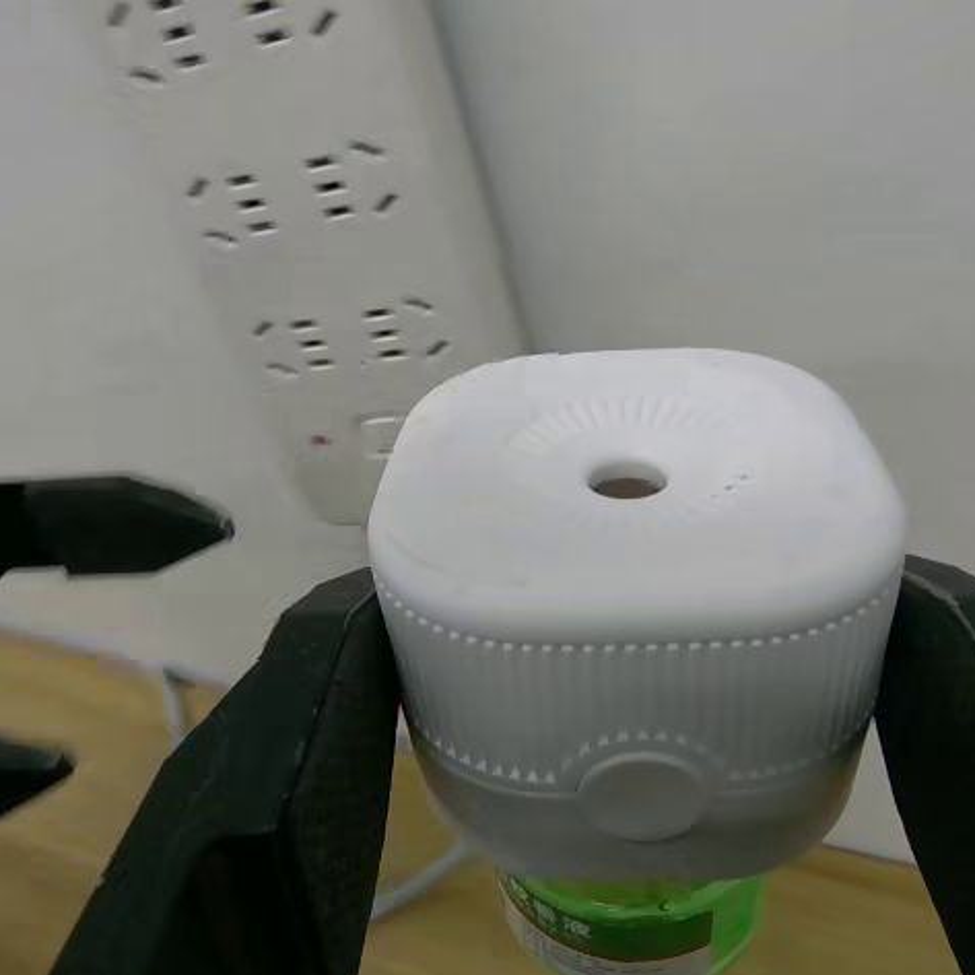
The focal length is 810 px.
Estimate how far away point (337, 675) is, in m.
0.07
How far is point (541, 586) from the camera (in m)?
0.07
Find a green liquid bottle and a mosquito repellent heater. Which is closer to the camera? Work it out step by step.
Green liquid bottle: at (607, 936), depth ≈ 10.2 cm
Mosquito repellent heater: at (637, 547), depth ≈ 7.6 cm
Depths: 7.6 < 10.2
Answer: mosquito repellent heater
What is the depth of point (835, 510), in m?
0.08
